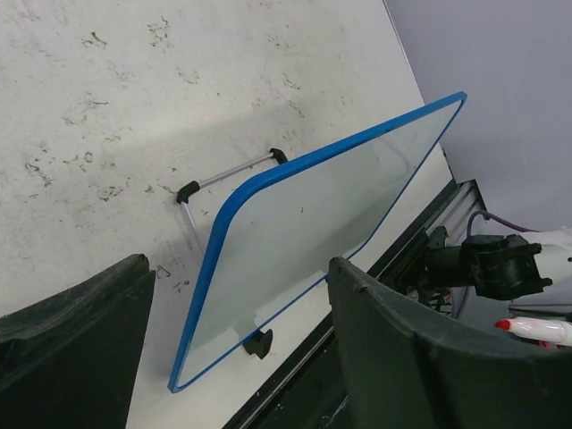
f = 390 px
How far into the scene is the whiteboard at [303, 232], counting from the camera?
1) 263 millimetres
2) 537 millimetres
1
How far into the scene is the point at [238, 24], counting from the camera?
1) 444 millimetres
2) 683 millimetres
1
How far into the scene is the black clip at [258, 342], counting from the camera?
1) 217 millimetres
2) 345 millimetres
2
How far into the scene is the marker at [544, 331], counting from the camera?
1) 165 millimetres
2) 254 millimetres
1
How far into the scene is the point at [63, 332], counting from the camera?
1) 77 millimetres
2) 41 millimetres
1
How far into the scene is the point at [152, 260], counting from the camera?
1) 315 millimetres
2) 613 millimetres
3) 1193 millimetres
1
